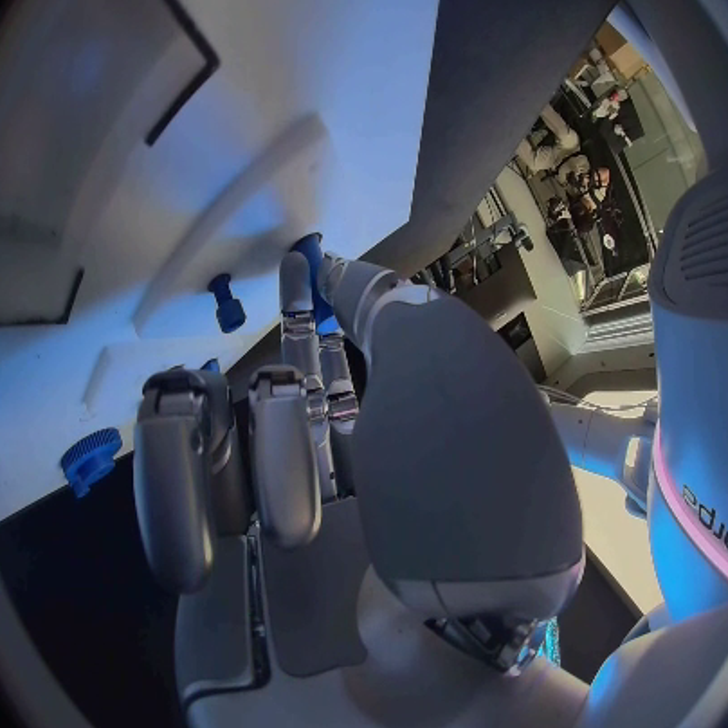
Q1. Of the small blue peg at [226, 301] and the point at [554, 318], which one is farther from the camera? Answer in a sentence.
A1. When the point at [554, 318] and the small blue peg at [226, 301] are compared by camera distance, the farther is the point at [554, 318].

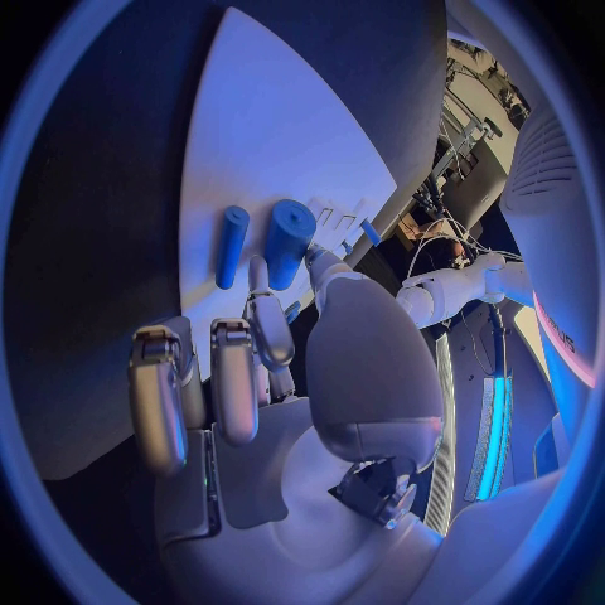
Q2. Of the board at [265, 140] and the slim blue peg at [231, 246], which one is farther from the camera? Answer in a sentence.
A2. When the slim blue peg at [231, 246] and the board at [265, 140] are compared by camera distance, the farther is the slim blue peg.

